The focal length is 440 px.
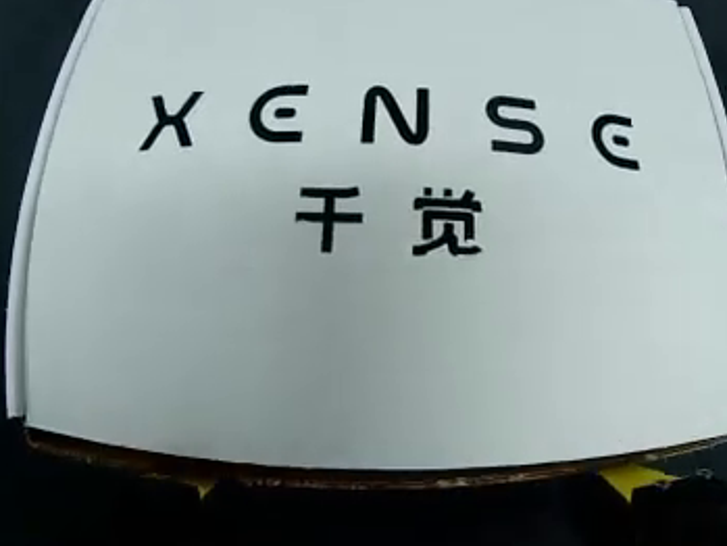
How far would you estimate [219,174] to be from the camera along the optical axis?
82 mm

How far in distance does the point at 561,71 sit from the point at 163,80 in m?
0.09

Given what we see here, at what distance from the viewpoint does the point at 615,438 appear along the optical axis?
7.2cm

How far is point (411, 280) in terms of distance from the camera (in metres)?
0.08

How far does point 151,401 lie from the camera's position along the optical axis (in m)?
0.07

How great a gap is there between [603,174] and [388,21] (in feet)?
0.19

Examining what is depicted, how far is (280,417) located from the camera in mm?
74

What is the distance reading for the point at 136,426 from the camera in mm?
74

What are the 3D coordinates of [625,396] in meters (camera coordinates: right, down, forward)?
(0.052, 0.025, 0.074)

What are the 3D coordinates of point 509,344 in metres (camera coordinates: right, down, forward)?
(0.026, 0.013, 0.076)

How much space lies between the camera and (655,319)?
76 mm

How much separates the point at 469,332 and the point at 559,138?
4.5 centimetres

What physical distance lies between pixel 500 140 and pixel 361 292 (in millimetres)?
41

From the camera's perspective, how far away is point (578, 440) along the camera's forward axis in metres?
0.07

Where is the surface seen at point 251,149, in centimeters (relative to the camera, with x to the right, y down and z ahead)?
(-2.2, -2.4, 8.2)

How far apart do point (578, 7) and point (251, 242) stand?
0.320 ft

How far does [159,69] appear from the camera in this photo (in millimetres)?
86

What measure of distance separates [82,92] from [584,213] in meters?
0.12
